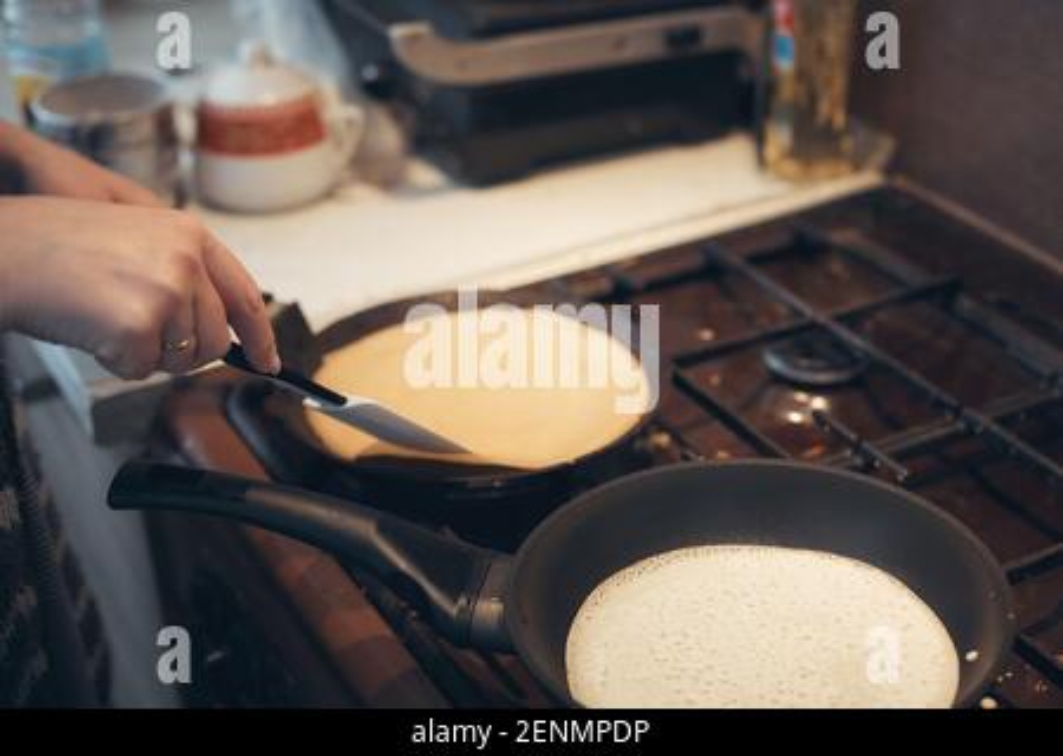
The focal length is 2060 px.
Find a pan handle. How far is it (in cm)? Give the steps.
Location: (348, 539)
Edge pixels: (121, 468), (499, 601)
Apparent span = √((499 - 121)² + (601 - 468)²) = 401 px
Actual span ≈ 19.5 cm
Distance from the camera = focal length × actual span / apparent span = 2060 × 19.5 / 401 = 100.2 cm
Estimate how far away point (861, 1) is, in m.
1.44
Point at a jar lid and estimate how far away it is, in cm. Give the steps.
Location: (256, 81)
Edge pixels: (206, 86), (310, 79)
Apparent span = √((310 - 206)² + (86 - 79)²) = 104 px
Actual span ≈ 7.3 cm
Distance from the camera = focal length × actual span / apparent span = 2060 × 7.3 / 104 = 144.6 cm
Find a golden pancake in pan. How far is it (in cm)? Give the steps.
Location: (492, 386)
Edge pixels: (315, 376), (650, 388)
Apparent span = √((650 - 315)² + (388 - 376)²) = 335 px
Actual span ≈ 19.5 cm
Distance from the camera = focal length × actual span / apparent span = 2060 × 19.5 / 335 = 119.9 cm
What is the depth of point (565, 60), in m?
1.46
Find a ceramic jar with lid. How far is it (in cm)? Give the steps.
Location: (270, 135)
Edge pixels: (197, 147), (362, 124)
Apparent span = √((362 - 197)² + (147 - 124)²) = 167 px
Actual span ≈ 11.7 cm
Distance from the camera = focal length × actual span / apparent span = 2060 × 11.7 / 167 = 144.3 cm
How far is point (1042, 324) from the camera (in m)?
1.27
